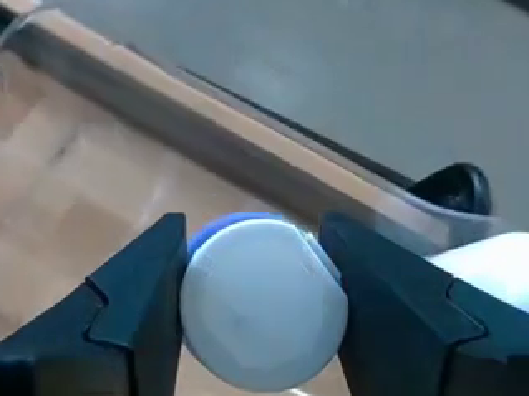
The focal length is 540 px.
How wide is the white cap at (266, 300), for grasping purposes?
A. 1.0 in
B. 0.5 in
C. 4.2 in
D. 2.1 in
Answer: A
